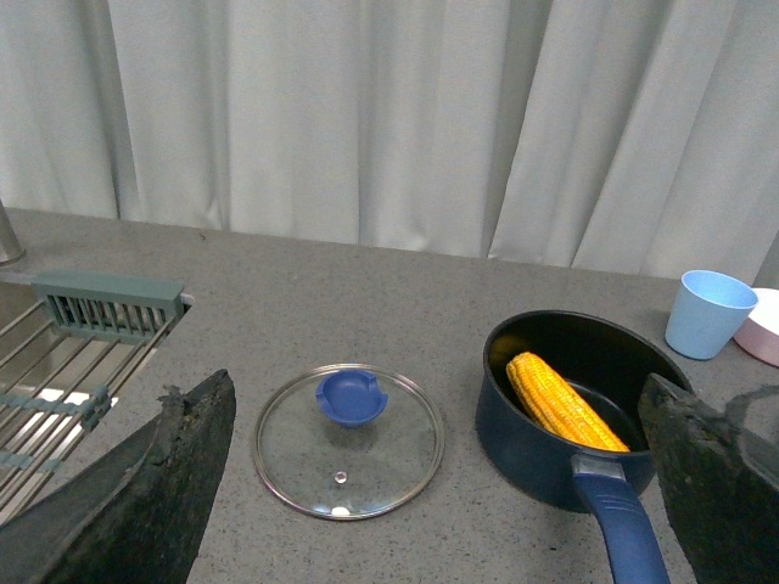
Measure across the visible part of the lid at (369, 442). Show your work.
True size ≈ 16.8 cm
Opposite edges: (252, 442), (443, 442)
Size in pixels = 443 - 252 = 191 px
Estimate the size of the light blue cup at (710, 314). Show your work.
True size ≈ 10.2 cm
Opposite edges: (696, 358), (724, 275)
Size in pixels = √((724 - 696)² + (358 - 275)²) = 88 px
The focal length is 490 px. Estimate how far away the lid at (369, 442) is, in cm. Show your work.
Depth = focal length · true size / size in pixels = 490 · 16.8 / 191 = 43.1 cm
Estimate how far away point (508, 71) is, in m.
0.592
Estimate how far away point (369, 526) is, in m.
0.367
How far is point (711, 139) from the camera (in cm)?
61.0
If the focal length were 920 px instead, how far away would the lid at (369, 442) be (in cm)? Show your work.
Depth = focal length · true size / size in pixels = 920 · 16.8 / 191 = 80.9 cm
